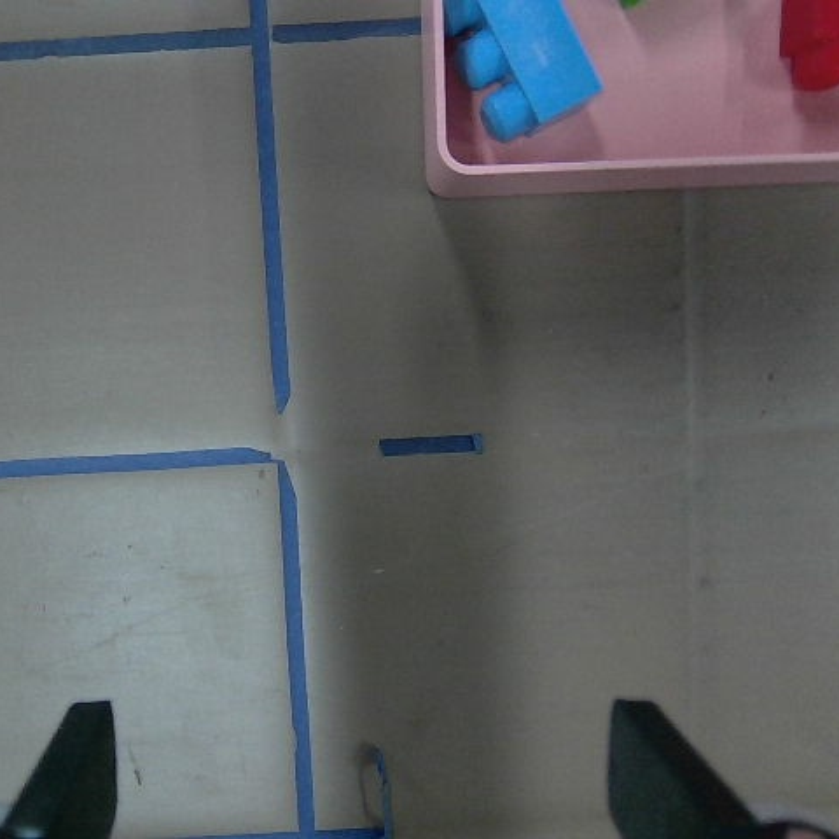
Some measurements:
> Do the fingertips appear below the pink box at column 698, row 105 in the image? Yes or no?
Yes.
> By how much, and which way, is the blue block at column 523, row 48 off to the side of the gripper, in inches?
Looks like 3.9 in right.
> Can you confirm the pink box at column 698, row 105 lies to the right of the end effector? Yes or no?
Yes.
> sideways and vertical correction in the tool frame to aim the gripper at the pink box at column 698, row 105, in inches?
Go 8.2 in right and 8.0 in up.
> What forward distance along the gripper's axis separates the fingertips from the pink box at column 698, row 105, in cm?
Approximately 32.5 cm.
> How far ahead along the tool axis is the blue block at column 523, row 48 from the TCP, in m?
It's 0.293 m.
